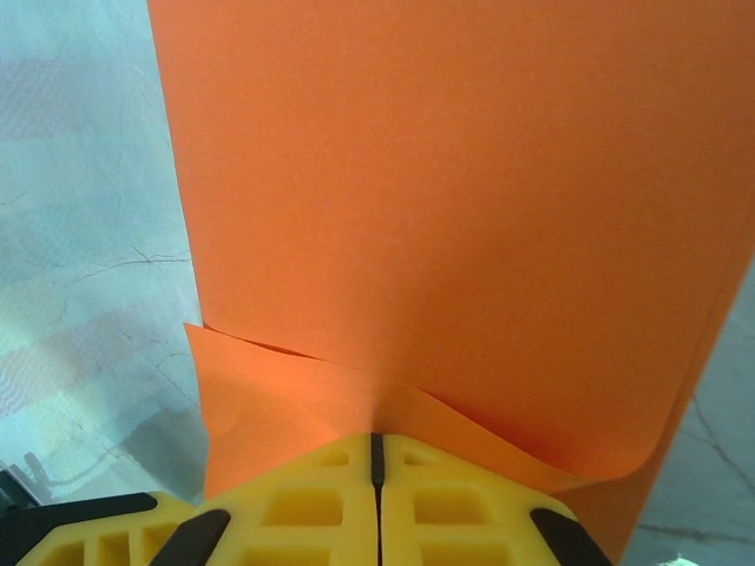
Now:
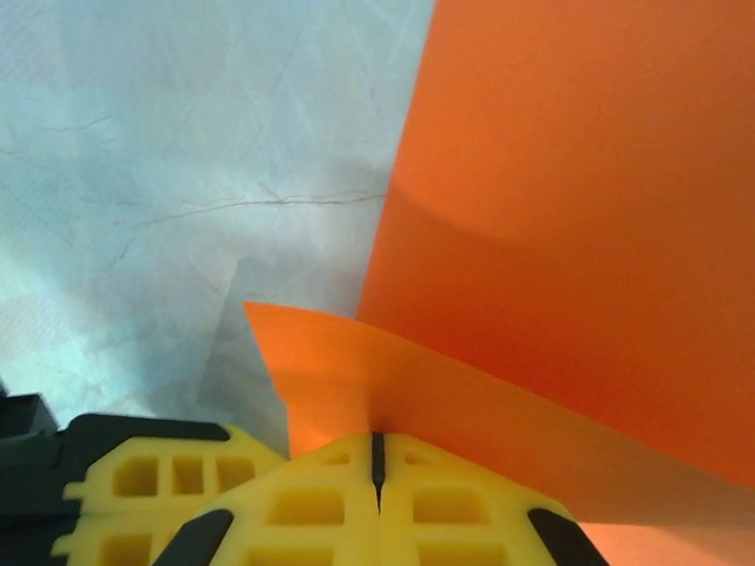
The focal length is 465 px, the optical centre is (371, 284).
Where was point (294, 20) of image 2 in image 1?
[115, 105]
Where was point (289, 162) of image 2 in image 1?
[145, 226]
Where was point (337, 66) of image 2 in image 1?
[152, 143]
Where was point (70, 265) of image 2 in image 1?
[35, 319]
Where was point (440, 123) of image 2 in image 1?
[228, 189]
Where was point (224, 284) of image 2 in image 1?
[134, 333]
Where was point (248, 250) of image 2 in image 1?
[140, 303]
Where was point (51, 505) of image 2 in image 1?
out of view
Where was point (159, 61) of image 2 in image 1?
[43, 144]
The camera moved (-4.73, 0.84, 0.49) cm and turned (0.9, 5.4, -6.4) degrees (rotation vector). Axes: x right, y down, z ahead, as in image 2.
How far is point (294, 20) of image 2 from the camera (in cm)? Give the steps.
Match in image 1: (115, 105)
Lens distortion: small
With the camera's turn undone = (115, 105) rotated by (-0.9, -5.4, 6.4) degrees = (80, 72)
Disparity in x = 80 - 294 = -214 px
Pixels from centre = 80 - 371 = -291 px
Depth = (focal length · move right - pixels from centre · move ahead) / disparity = (465 · (-4.73) - (-291) · 0.49) / (-214) = (-2199.45 - (-142.59)) / (-214) = -2056.86 / (-214) = 9.6 cm
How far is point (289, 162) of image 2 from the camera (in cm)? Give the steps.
Match in image 1: (145, 226)
Lens distortion: small
With the camera's turn undone = (145, 226) rotated by (-0.9, -5.4, 6.4) degrees = (97, 202)
Disparity in x = 97 - 289 = -192 px
Pixels from centre = 97 - 371 = -274 px
Depth = (focal length · move right - pixels from centre · move ahead) / disparity = (465 · (-4.73) - (-274) · 0.49) / (-192) = (-2199.45 - (-134.26)) / (-192) = -2065.19 / (-192) = 10.8 cm
